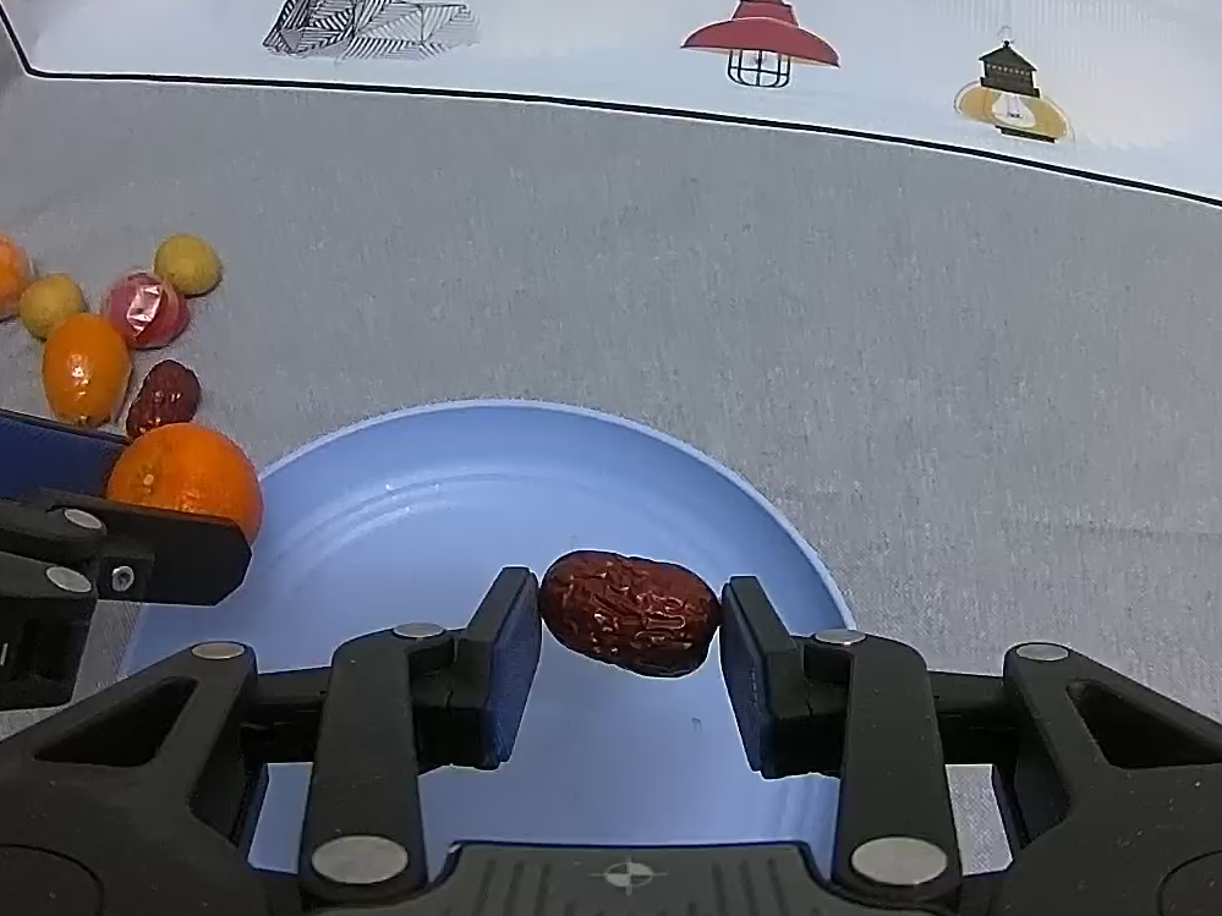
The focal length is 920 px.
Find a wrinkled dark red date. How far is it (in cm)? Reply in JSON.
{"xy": [629, 627], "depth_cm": 13.4}
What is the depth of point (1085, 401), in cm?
31.7
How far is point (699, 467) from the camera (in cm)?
26.6
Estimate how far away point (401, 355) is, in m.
0.33
